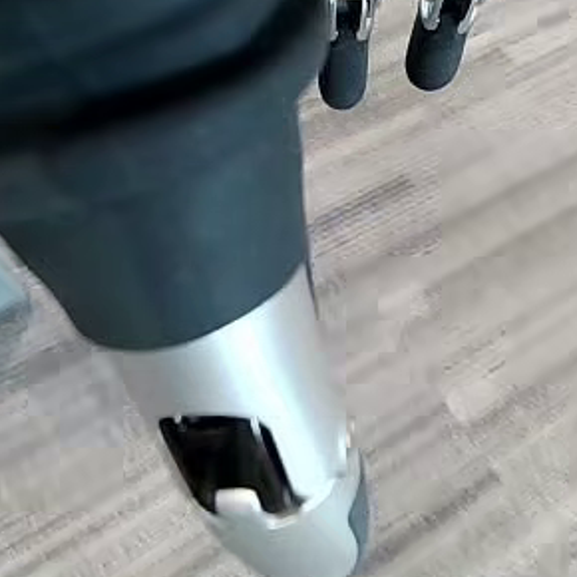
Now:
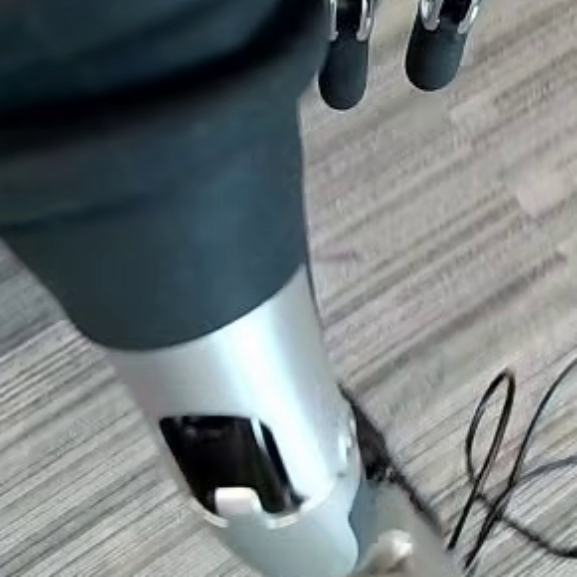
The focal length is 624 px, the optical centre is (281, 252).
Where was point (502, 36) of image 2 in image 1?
[435, 227]
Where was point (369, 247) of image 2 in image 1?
hidden
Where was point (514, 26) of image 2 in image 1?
[448, 218]
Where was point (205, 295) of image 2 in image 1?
on the gripper
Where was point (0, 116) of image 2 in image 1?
on the gripper
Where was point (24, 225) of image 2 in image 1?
on the gripper
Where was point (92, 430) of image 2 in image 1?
out of view
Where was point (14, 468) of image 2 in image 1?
out of view
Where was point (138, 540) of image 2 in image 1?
out of view
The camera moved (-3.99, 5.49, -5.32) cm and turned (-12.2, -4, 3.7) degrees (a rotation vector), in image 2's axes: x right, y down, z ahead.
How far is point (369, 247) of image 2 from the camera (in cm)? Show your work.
Same point in image 1: hidden, so can't triangulate
Depth ≈ 58.2 cm
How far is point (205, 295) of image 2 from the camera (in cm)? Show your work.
Same point in image 1: it moves with the camera, so can't triangulate
Depth ≈ 7.4 cm
